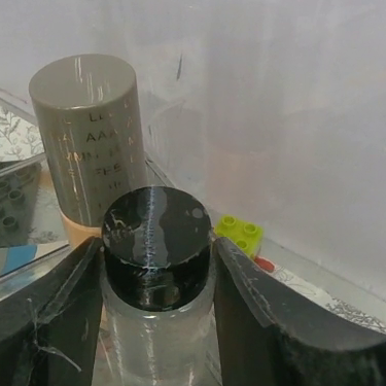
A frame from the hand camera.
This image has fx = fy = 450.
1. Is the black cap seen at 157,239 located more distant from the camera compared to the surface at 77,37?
no
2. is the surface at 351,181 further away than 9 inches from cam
yes
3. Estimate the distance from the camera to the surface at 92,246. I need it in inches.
5.1 inches
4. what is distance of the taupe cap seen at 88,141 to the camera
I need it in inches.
4.9 inches
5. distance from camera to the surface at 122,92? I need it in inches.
4.9 inches
